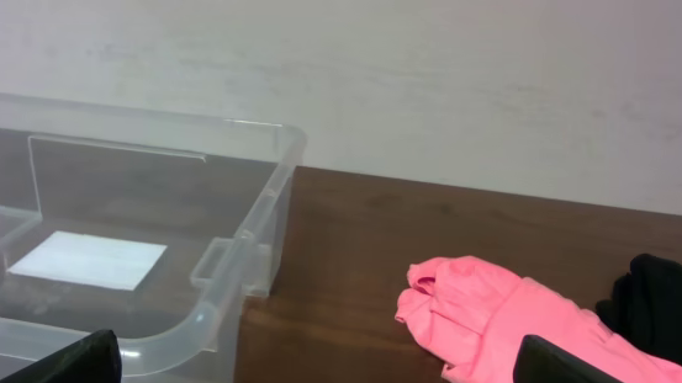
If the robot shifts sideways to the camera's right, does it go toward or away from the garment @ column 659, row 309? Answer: toward
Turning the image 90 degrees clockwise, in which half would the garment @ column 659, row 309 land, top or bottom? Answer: bottom
